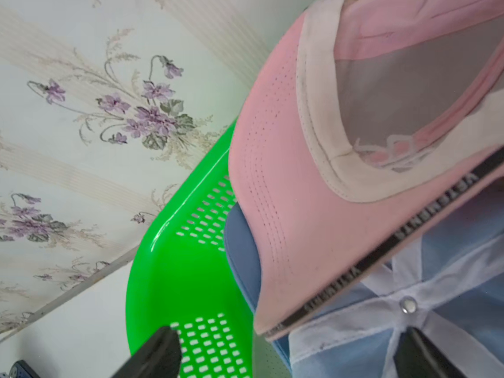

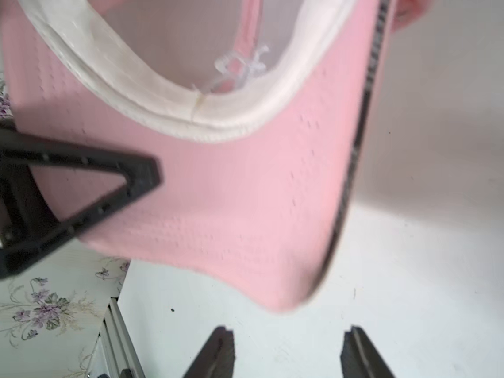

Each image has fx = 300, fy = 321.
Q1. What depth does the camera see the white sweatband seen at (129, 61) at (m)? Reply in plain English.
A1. Depth: 0.148 metres.

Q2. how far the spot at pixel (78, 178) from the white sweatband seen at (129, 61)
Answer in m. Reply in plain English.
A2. 0.062 metres

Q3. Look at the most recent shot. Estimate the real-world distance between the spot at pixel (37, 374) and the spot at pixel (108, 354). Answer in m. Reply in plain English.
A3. 0.164 metres or so.

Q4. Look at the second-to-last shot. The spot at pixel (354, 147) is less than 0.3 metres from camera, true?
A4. yes

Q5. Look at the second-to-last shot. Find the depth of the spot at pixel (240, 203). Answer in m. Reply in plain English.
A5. The spot at pixel (240, 203) sits about 0.226 metres away.

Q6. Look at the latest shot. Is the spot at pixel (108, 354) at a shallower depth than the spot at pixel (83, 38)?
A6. no

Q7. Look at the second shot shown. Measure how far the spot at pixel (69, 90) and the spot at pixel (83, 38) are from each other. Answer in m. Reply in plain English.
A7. Best guess: 0.024 metres.

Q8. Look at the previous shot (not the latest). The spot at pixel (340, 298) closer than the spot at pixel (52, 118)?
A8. yes

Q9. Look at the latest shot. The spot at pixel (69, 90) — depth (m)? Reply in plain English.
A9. 0.152 metres or so.

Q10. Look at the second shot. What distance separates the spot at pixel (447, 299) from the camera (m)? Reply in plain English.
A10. The camera is 0.166 metres from the spot at pixel (447, 299).

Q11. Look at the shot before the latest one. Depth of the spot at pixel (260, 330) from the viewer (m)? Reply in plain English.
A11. Maybe 0.147 metres.

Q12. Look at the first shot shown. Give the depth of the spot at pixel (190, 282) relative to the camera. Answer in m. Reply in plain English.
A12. About 0.289 metres from the camera.

